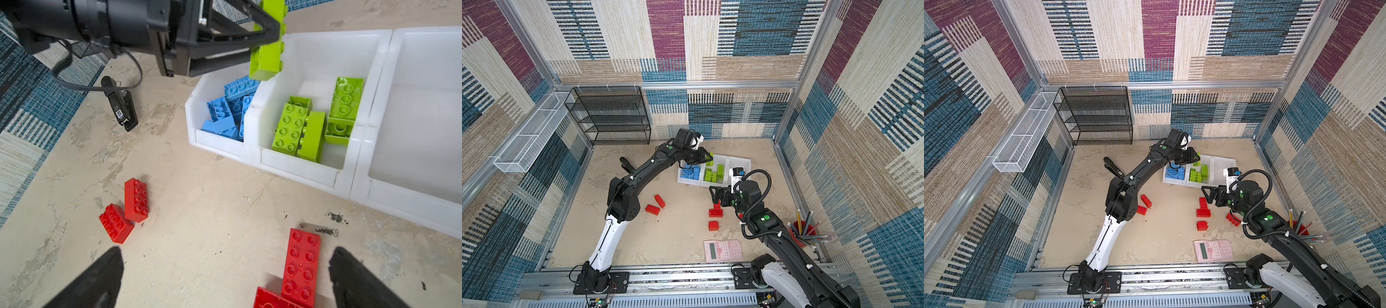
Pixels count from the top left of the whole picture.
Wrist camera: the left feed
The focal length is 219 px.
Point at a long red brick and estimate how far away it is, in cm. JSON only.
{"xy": [303, 263], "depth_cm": 22.7}
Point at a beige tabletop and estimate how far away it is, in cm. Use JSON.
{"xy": [205, 217], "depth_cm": 32.0}
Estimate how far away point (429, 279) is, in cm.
19.8
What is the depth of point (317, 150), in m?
0.26
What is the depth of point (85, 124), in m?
0.62
